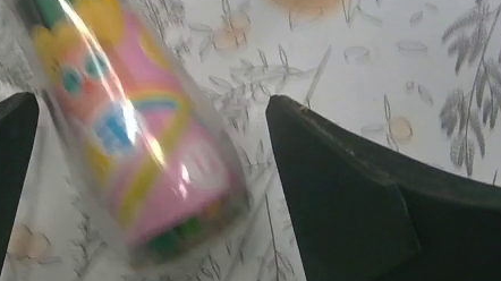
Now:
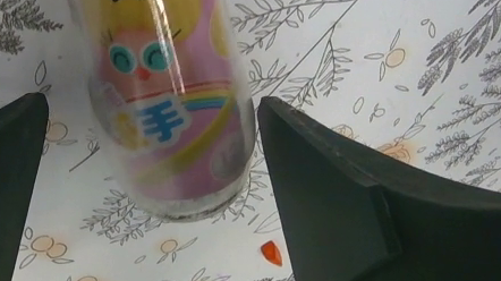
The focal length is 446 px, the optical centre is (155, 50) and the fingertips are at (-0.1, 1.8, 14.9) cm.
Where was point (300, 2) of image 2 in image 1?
[261, 78]
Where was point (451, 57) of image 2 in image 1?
[472, 123]
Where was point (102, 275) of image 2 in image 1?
out of view
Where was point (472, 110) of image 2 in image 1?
out of view
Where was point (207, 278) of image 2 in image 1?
out of view
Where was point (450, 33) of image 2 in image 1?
[450, 95]
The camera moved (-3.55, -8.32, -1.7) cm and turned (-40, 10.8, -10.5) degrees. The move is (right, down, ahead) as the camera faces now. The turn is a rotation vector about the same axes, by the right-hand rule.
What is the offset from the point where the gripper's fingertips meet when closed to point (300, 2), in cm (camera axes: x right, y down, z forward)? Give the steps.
Match in image 1: (261, 78)
Lens distortion: small
Without the rotation = (261, 78) rotated by (40, -10.8, 10.5) degrees = (210, -256)
Disparity in y = -256 - 2 = -258 px
Pixels from centre = -256 - 50 = -306 px
Depth = (focal length · move down - pixels from centre · move ahead) / disparity = (446 · (-8.32) - (-306) · (-1.7)) / (-258) = (-3710.72 - 520.2) / (-258) = -4230.92 / (-258) = 16.4 cm
Right of the camera = (x - centre x) · depth / focal length = (300 - 155) · 16.4 / 446 = 5.3 cm
Down from the camera = (y - centre y) · depth / focal length = (2 - 50) · 16.4 / 446 = -1.8 cm
From the fingertips = (right, down, depth) - fingertips = (5.3, -1.8, 16.4) - (-0.1, 1.8, 14.9) = (5.4, -3.6, 1.5) cm
Would the fingertips close on that exact spot? no
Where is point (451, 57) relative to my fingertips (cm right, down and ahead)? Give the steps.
Match in image 1: (472, 123)
Lens distortion: small
Without the rotation = (472, 123) rotated by (40, -10.8, 10.5) degrees = (392, -149)
Disparity in y = -149 - 57 = -206 px
Pixels from centre = -149 - 50 = -199 px
Depth = (focal length · move down - pixels from centre · move ahead) / disparity = (446 · (-8.32) - (-199) · (-1.7)) / (-206) = (-3710.72 - 338.3) / (-206) = -4049.02 / (-206) = 19.7 cm
Right of the camera ≈ 13.3 cm
Down from the camera ≈ 0.3 cm
From the fingertips = (right, down, depth) - fingertips = (13.3, 0.3, 19.7) - (-0.1, 1.8, 14.9) = (13.4, -1.5, 4.8) cm
Would the fingertips close on that exact spot? no
